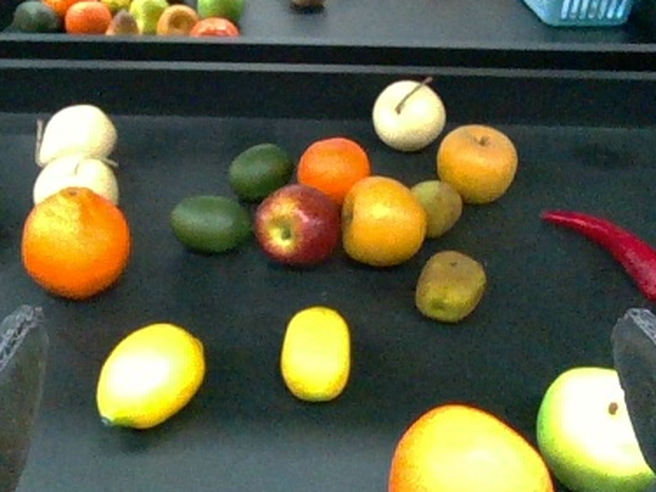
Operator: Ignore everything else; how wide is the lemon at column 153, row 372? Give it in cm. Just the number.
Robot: 9.6
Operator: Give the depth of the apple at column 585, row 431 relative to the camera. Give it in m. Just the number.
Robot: 0.490
